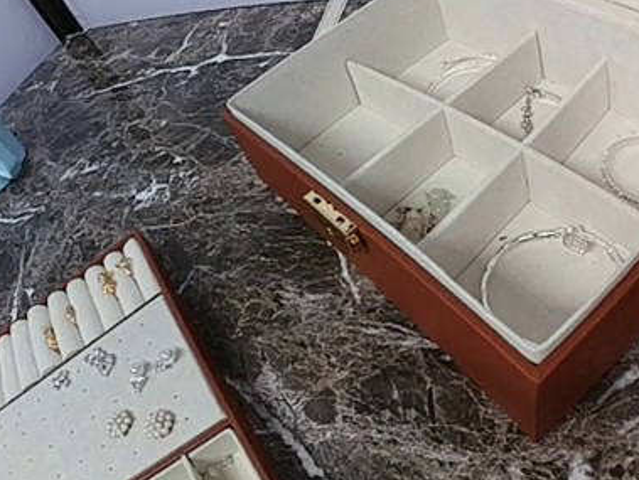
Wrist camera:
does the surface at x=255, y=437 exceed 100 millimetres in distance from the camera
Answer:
yep
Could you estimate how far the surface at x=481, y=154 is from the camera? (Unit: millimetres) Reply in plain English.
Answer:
In camera coordinates, the surface at x=481, y=154 has a depth of 285 millimetres.
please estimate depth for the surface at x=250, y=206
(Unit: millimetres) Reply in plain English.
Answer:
Seen from the camera, the surface at x=250, y=206 lies at a depth of 350 millimetres.
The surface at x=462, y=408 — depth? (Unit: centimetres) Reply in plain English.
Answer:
The surface at x=462, y=408 sits 22.8 centimetres from the camera.
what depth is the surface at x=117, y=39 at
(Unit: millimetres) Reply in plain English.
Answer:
In camera coordinates, the surface at x=117, y=39 has a depth of 625 millimetres.
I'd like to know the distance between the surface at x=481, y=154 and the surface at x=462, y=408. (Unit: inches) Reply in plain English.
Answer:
Measured point to point, the surface at x=481, y=154 and the surface at x=462, y=408 are 5.0 inches apart.
